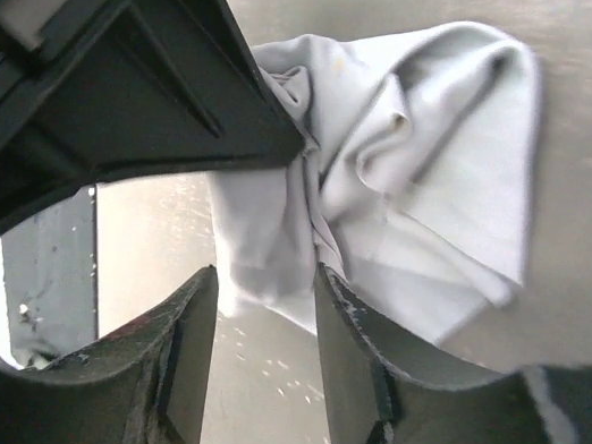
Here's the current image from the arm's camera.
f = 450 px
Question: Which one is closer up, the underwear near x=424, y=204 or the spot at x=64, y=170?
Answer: The spot at x=64, y=170

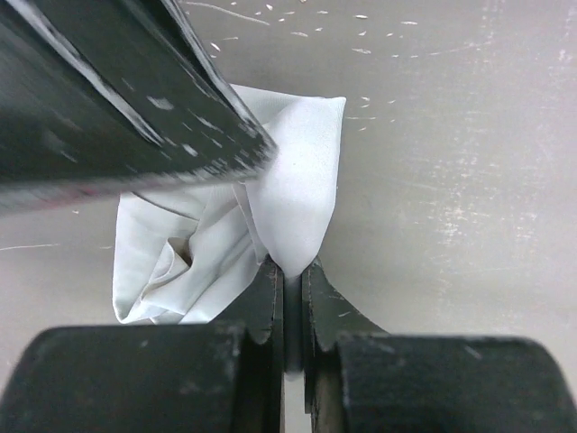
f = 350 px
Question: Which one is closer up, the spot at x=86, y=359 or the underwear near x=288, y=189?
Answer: The spot at x=86, y=359

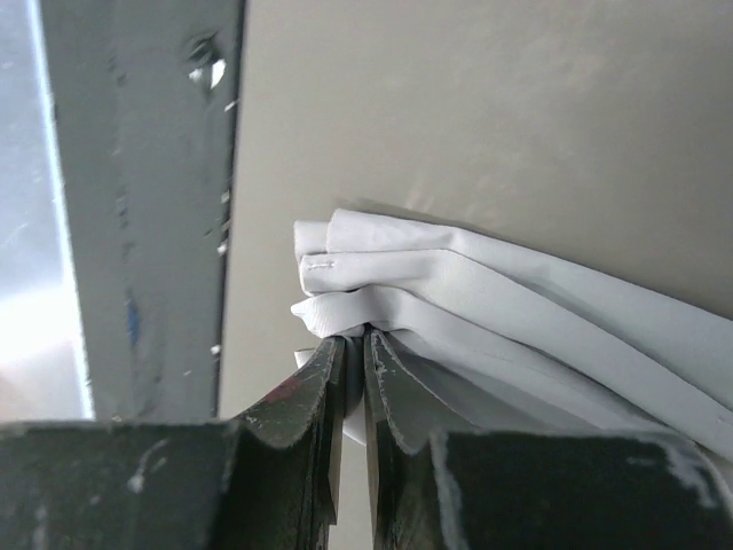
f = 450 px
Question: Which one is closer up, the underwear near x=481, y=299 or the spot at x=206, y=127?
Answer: The underwear near x=481, y=299

